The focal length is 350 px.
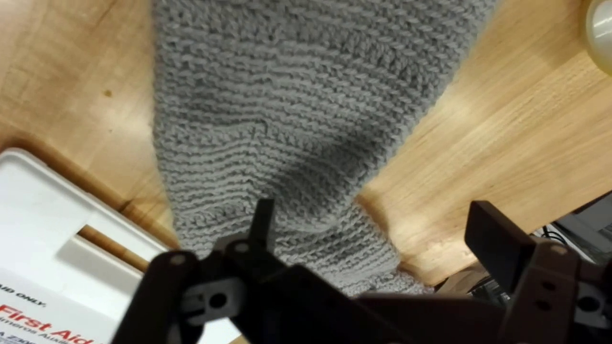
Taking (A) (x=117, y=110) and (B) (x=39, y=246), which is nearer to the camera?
(A) (x=117, y=110)

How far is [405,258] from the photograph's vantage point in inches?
11.40

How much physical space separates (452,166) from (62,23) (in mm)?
231

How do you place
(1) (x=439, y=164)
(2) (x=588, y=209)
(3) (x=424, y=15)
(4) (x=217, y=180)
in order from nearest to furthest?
(3) (x=424, y=15)
(4) (x=217, y=180)
(1) (x=439, y=164)
(2) (x=588, y=209)

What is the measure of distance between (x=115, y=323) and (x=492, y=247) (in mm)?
274

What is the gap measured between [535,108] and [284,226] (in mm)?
166

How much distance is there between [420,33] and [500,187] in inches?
5.61

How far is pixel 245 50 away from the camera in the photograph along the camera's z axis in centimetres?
15.4

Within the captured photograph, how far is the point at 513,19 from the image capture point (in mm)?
175

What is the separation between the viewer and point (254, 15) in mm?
146

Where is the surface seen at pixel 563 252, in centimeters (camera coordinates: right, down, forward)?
(8.3, 2.6, 11.3)

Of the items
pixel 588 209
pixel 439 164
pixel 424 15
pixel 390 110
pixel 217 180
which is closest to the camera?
pixel 424 15

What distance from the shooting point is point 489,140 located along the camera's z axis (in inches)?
8.70

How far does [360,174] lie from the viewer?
0.611ft

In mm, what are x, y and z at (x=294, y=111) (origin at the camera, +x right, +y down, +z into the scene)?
(-6, -33, 189)

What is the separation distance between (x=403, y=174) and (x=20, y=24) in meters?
0.221

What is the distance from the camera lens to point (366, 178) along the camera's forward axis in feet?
0.620

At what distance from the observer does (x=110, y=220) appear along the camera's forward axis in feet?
0.741

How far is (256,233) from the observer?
0.124 metres

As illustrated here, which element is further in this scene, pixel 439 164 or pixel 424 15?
pixel 439 164

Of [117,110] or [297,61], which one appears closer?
[297,61]

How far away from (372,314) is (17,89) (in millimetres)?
207

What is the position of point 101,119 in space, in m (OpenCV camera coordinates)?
(-0.114, -0.029, 0.195)
